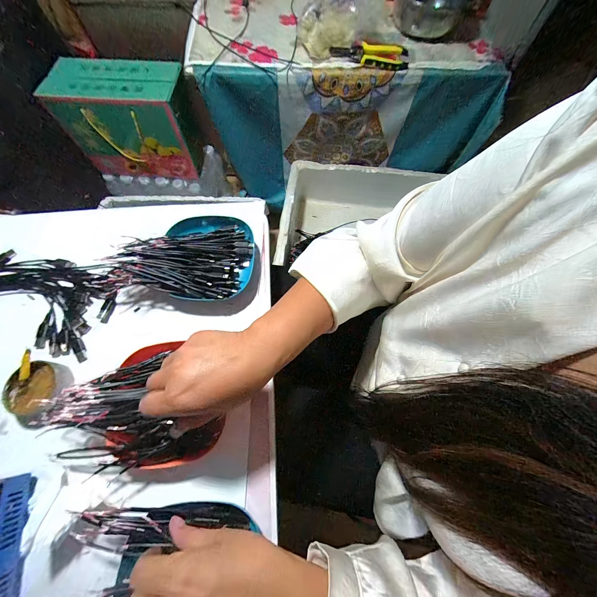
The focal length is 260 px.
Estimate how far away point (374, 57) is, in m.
0.559
